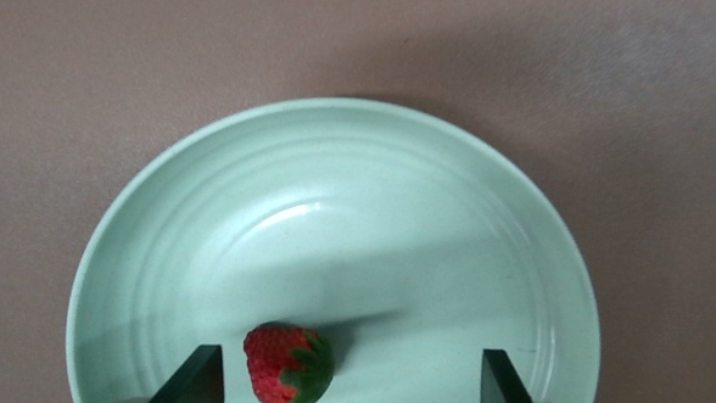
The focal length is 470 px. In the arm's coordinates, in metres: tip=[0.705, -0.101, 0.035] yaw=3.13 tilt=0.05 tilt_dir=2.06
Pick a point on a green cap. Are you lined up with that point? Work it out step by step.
Green cap: pixel (312, 373)
Spot straight below the gripper: (355, 339)
Gap right in the picture ≈ -0.016 m
Gap up in the picture ≈ -0.003 m
Picture right, in the arm's axes = (cos(yaw), sin(yaw)) = (cos(3.13), sin(3.13)) = (-1.000, 0.012)
Picture up, in the arm's axes = (-sin(yaw), cos(yaw)) = (-0.012, -1.000)
Move = gap right * picture right + gap up * picture up = -0.016 * (-1.000, 0.012) + (-0.003) * (-0.012, -1.000) = (0.016, 0.003) m
Goal = tip + move = (0.705, -0.101) + (0.016, 0.003) = (0.721, -0.098) m
Length of the move = sqrt(0.016^2 + 0.003^2) = 0.016 m
Lined up (within 0.02 m)? 0.016 < 0.02, so yes
